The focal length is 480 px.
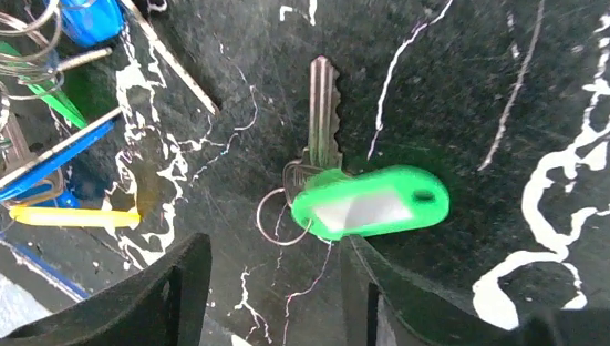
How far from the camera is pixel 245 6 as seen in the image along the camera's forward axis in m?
0.126

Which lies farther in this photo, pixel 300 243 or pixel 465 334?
pixel 300 243

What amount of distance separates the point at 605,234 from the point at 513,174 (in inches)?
1.00

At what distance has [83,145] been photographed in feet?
0.567

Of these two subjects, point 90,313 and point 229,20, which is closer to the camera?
point 90,313

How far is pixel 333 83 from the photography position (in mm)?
126

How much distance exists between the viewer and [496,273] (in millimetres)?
134

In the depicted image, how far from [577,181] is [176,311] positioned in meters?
0.094

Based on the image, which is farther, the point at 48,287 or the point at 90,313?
the point at 48,287

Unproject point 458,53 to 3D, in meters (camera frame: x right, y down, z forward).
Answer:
(0.034, -0.026, 0.107)

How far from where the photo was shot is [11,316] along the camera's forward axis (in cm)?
38.9

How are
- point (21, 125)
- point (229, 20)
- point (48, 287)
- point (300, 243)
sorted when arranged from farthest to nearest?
point (48, 287) → point (21, 125) → point (300, 243) → point (229, 20)

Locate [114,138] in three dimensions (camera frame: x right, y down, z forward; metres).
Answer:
(-0.074, -0.013, 0.185)

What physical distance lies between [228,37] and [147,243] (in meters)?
0.119

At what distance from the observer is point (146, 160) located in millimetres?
183

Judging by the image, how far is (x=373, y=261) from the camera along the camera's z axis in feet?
0.378

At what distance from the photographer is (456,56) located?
4.24 inches

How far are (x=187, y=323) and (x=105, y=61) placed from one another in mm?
98

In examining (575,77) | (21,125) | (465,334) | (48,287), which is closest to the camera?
(465,334)

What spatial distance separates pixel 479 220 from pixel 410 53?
0.158 ft

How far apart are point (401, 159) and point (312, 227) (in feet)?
0.126

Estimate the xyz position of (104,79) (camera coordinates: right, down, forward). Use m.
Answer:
(-0.071, -0.033, 0.169)

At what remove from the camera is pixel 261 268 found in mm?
186
